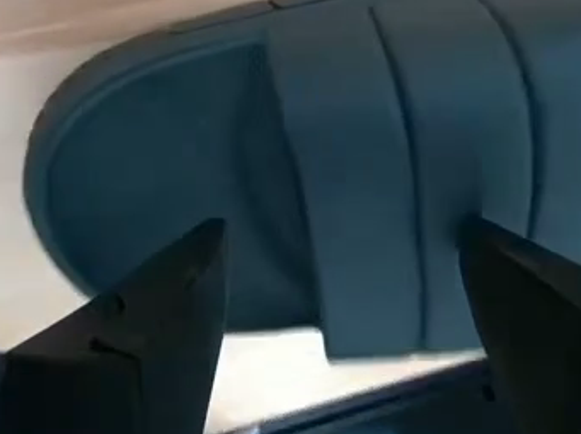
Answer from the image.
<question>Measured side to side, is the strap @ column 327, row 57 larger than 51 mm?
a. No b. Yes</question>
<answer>a</answer>
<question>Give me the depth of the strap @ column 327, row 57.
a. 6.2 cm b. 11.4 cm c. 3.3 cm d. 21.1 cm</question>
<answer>b</answer>
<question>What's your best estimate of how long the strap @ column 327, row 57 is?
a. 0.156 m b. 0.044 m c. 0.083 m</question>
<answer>c</answer>
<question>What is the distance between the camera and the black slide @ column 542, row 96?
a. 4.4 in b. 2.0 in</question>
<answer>a</answer>
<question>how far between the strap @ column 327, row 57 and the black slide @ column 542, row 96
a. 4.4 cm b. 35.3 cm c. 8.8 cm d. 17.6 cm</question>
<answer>a</answer>
